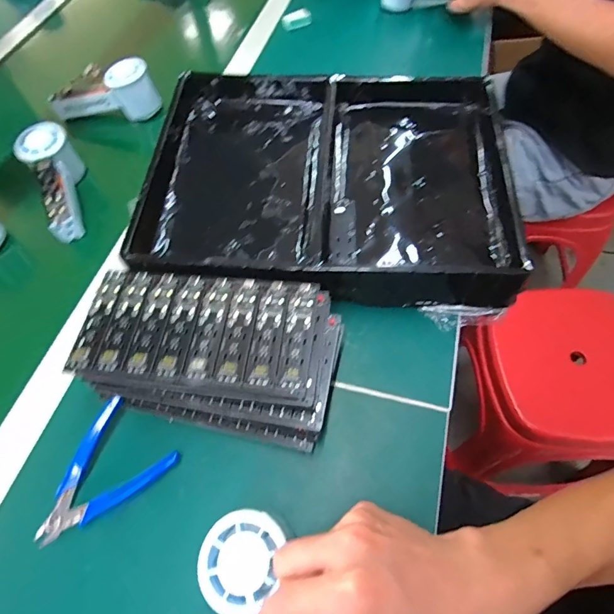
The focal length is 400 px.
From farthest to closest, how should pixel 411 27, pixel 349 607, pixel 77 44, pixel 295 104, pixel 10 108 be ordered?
1. pixel 77 44
2. pixel 10 108
3. pixel 411 27
4. pixel 295 104
5. pixel 349 607

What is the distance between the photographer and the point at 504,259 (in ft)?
1.229

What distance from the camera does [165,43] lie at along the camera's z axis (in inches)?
37.54

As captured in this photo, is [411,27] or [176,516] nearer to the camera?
[176,516]

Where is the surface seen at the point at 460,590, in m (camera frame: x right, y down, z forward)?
(0.081, 0.150, 0.213)

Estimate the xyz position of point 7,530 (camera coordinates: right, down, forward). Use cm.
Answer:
(-23.8, 17.7, 32.0)

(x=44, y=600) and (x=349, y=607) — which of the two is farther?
(x=44, y=600)

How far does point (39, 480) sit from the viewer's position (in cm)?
34.1

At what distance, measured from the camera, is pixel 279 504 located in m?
0.328

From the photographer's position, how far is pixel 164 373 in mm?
319

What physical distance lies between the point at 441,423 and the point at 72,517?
31.2 cm

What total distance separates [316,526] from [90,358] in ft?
0.739

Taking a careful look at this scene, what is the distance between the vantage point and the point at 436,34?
0.688 meters

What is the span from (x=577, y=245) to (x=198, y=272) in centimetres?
85.7

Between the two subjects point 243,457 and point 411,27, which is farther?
point 411,27

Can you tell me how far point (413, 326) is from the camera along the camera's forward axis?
15.39 inches

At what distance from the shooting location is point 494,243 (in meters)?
0.387

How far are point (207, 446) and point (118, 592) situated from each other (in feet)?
0.414

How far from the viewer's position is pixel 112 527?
0.327m

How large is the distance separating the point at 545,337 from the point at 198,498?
0.620 metres

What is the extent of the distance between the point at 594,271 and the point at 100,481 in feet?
4.923

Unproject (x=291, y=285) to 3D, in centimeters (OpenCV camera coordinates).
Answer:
(-1.3, -1.9, 35.1)

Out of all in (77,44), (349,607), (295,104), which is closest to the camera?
(349,607)
